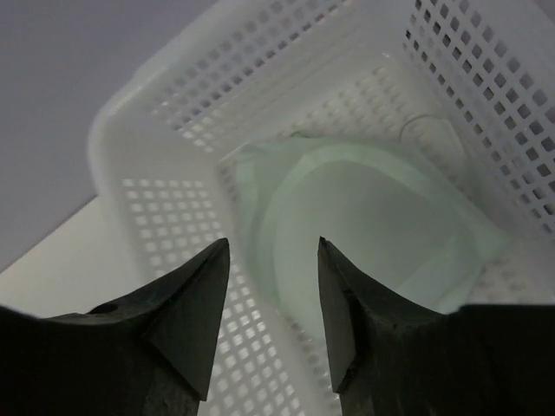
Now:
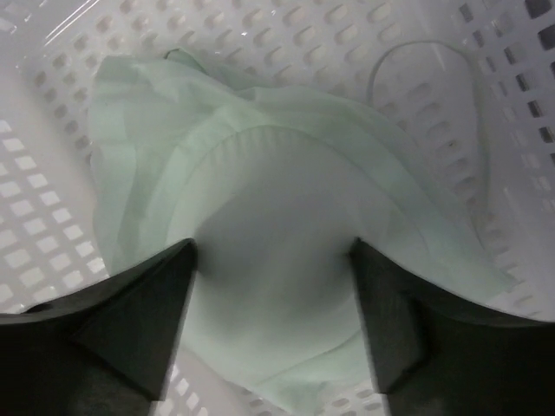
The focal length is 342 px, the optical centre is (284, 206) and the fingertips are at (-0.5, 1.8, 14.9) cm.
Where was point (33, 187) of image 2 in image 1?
[213, 228]
